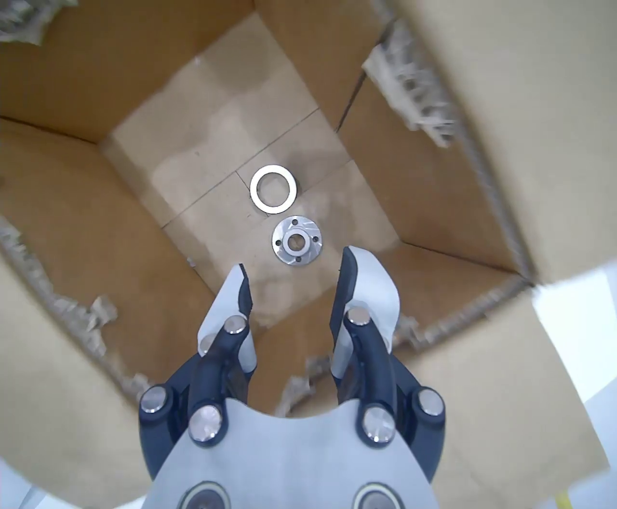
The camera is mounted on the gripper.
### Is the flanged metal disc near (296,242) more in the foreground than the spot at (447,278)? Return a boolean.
false

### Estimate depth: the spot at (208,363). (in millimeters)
70mm

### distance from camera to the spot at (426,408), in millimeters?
67mm

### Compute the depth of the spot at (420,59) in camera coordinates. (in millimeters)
102mm

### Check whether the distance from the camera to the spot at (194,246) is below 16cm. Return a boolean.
false

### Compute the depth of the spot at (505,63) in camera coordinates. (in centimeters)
9.5cm

